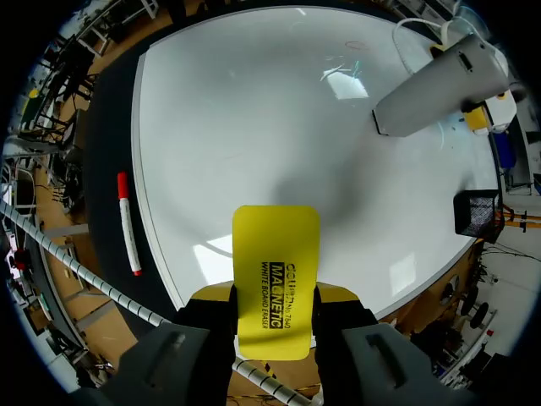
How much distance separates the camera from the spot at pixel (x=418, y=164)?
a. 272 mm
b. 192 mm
b
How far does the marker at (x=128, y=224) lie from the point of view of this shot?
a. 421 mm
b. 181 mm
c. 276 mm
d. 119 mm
b
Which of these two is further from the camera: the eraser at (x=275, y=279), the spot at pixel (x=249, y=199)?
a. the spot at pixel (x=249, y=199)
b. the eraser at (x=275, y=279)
a
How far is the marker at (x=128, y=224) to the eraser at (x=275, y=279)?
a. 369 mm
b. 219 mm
b
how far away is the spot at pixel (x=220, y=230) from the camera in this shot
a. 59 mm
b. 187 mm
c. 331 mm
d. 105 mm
b
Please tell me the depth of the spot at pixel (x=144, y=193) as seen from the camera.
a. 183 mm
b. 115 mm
a
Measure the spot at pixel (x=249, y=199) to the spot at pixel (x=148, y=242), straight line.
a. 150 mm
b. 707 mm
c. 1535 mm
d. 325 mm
a
